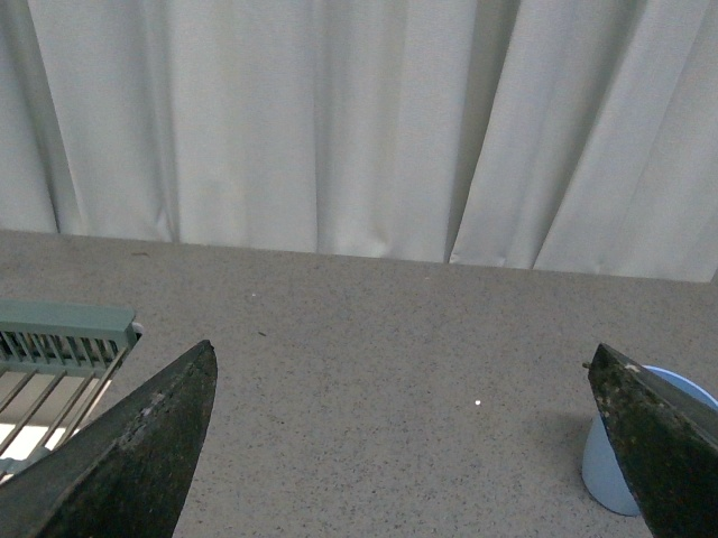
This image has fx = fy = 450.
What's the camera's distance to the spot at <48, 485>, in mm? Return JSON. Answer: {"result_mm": 60}
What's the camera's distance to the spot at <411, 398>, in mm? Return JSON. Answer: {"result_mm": 448}
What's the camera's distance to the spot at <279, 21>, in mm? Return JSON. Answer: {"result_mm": 501}
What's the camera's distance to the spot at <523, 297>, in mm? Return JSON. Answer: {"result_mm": 605}
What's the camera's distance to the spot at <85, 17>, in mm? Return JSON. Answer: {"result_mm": 509}
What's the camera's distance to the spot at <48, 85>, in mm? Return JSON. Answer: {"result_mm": 538}
